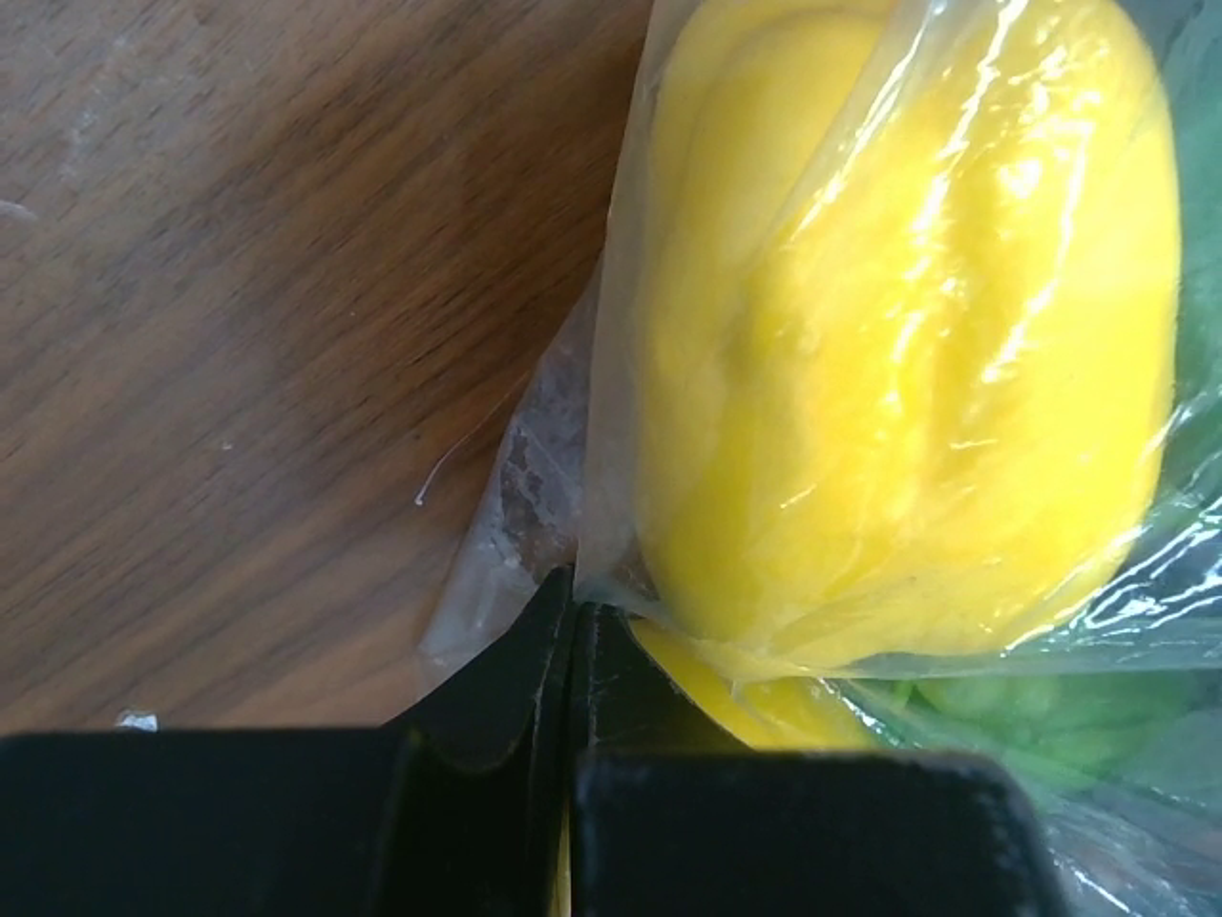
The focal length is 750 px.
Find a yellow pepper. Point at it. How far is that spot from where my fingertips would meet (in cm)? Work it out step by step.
Where the fingertips would meet: pixel (582, 588), depth ≈ 14.8 cm
Yellow pepper: pixel (905, 344), depth ≈ 9.2 cm
Forward = object depth − fingertip depth = 9.2 − 14.8 = -5.6 cm
Right of the fingertips ≈ 4.3 cm
Down from the fingertips ≈ -3.9 cm
Total distance = √(forward² + right² + down²) = √((-5.6)² + 4.3² + (-3.9)²) = 8.1 cm
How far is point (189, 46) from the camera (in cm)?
10.1
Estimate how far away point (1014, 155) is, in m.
0.088
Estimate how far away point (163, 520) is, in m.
0.137
